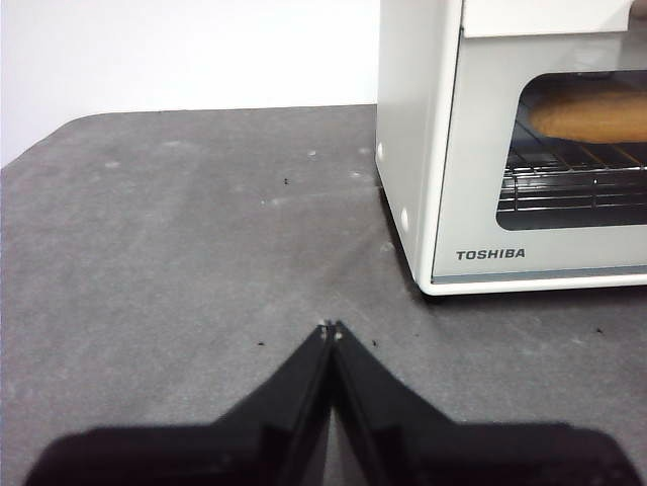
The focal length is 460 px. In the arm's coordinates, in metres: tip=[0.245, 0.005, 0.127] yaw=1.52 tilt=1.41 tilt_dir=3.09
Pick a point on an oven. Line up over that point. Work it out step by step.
Oven: at (497, 149)
Spot straight below the gripper: below the image
Offset right in the image ≈ 0.085 m
Offset up in the image ≈ 0.138 m
Image right, in the arm's axes = (cos(yaw), sin(yaw)) = (cos(1.52), sin(1.52)) = (0.051, 0.999)
Image up, in the arm's axes = (-sin(yaw), cos(yaw)) = (-0.999, 0.051)
Move = offset right · image right + offset up · image up = 0.085 · (0.051, 0.999) + 0.138 · (-0.999, 0.051) = (-0.134, 0.092) m
Target = tip + move = (0.245, 0.005) + (-0.134, 0.092) = (0.111, 0.097) m
Distance to move = √((-0.134)² + 0.092²) = 0.163 m
Lined up before moving (within 0.02 m)? 0.163 ≥ 0.02, so no
